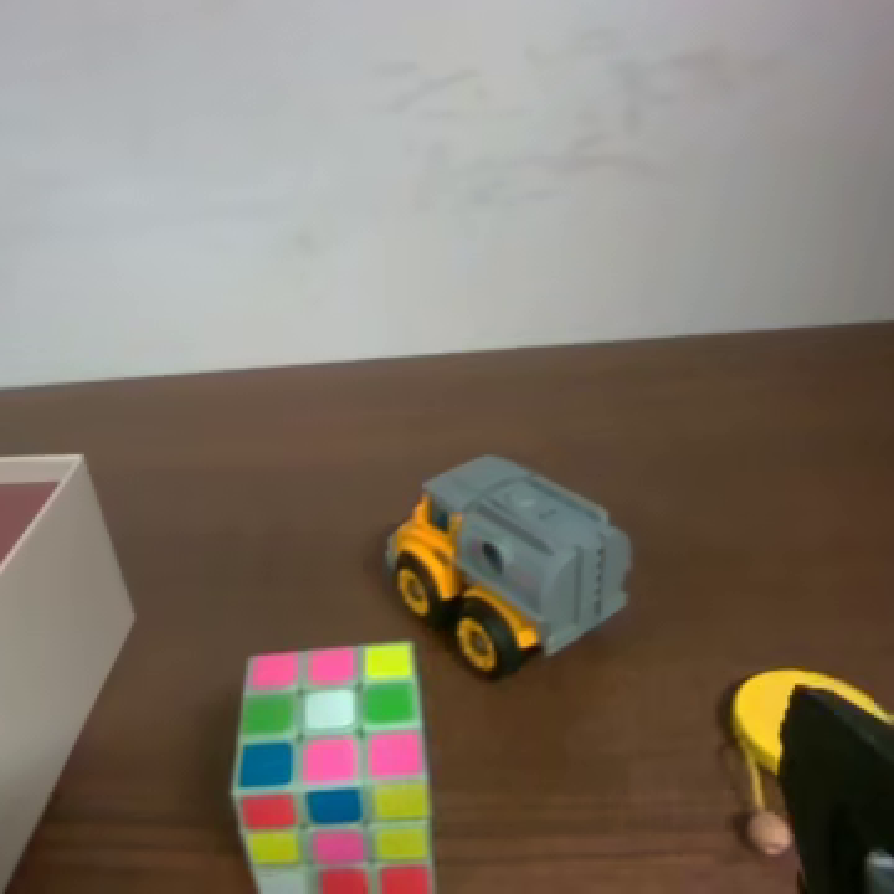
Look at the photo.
Gripper fixed: must the yellow-grey toy truck move left to align with it? -> Yes.
which way does the yellow-grey toy truck need to move to get to the multicoloured cube at pixel (334, 761)? left or right? -> Left.
Is 8 cm of forward travel too little to carry the fingertips to the point where they line up with the yellow-grey toy truck? -> Yes.
To land on the yellow-grey toy truck, should the multicoloured cube at pixel (334, 761) move up or down on screen? -> Up.
